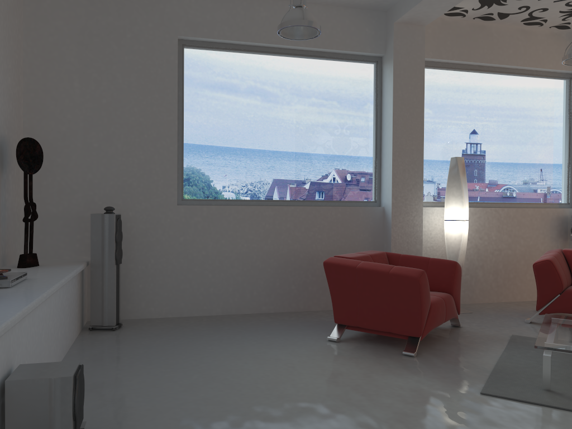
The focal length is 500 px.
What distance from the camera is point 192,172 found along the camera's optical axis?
17.9ft

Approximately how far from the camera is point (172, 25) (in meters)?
5.25

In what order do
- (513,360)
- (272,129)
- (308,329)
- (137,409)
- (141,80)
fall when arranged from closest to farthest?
1. (137,409)
2. (513,360)
3. (308,329)
4. (141,80)
5. (272,129)

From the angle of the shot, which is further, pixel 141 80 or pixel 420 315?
pixel 141 80

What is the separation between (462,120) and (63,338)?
5.10 metres

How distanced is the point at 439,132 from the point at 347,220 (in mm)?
1685

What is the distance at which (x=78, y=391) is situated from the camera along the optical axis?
2.43 m

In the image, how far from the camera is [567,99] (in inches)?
261

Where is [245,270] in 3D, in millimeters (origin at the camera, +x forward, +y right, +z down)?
(5490, -449, 622)

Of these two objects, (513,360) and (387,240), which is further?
(387,240)

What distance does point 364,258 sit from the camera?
474 centimetres

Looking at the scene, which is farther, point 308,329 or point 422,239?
point 422,239

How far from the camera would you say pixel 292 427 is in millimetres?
2691

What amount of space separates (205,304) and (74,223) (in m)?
1.60

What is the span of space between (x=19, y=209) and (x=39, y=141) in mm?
713

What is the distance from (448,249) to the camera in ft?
18.8

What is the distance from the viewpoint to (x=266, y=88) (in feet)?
18.5

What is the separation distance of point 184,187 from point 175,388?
2.65 metres

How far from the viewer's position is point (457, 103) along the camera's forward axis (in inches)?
246

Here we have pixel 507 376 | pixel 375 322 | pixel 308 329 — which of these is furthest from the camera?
pixel 308 329

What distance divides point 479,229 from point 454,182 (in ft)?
3.01

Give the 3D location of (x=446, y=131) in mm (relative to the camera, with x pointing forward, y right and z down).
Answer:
(6209, 2013, -1040)

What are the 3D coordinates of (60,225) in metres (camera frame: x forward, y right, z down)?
(5.02, -2.28, 0.11)
